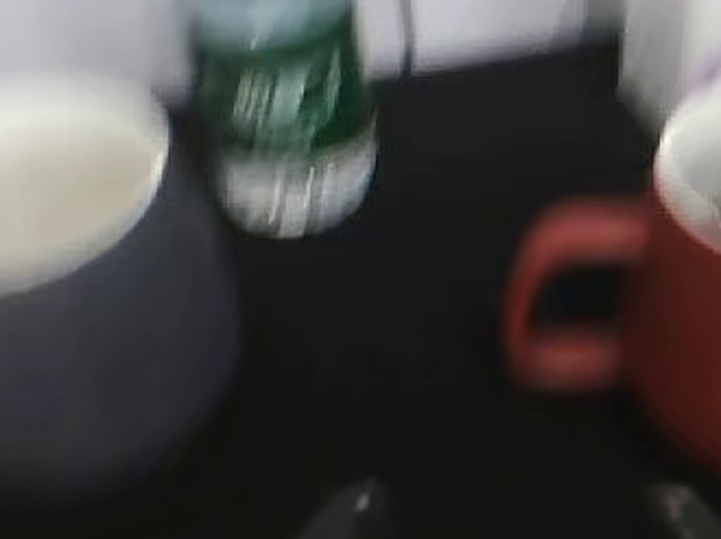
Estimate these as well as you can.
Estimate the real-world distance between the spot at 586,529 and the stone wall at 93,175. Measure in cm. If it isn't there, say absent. absent
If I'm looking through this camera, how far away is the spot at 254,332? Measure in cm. 35 centimetres.
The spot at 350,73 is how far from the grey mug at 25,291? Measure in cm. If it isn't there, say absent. 15 centimetres.
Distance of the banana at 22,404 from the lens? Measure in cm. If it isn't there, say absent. absent
